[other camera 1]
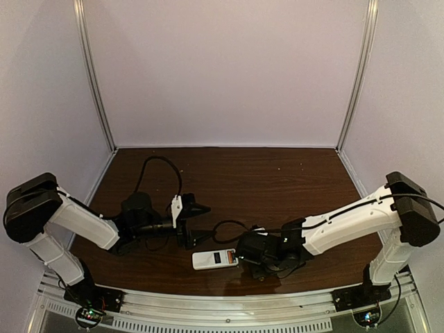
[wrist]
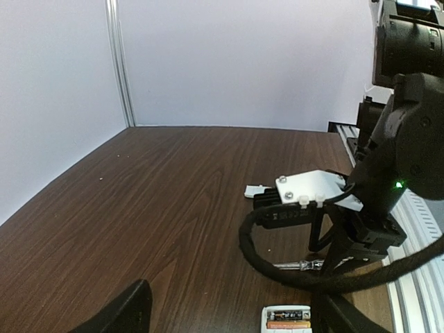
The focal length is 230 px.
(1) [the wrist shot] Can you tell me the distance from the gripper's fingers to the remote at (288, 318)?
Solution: About 14.5 cm
